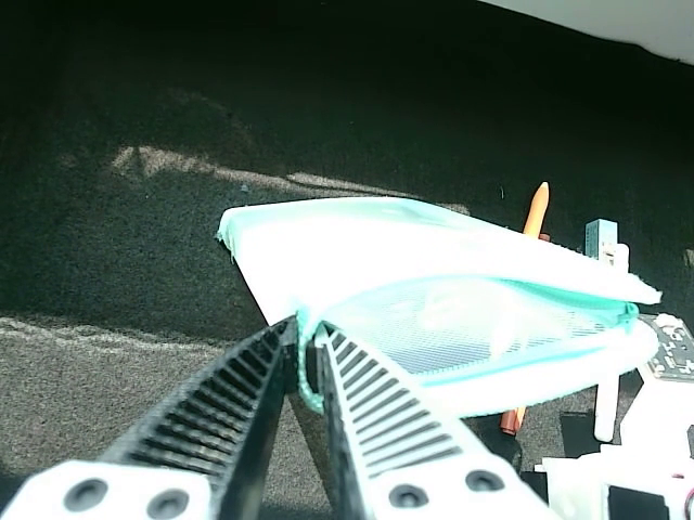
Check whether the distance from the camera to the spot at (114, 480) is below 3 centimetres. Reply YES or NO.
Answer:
NO
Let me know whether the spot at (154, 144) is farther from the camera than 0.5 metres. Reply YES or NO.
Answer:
NO
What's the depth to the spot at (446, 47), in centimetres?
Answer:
Approximately 29.8 centimetres
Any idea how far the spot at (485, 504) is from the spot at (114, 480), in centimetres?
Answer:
Approximately 5.7 centimetres
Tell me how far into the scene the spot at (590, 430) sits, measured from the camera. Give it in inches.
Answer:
Approximately 11.5 inches
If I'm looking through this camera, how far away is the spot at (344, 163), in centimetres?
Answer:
Approximately 28.3 centimetres
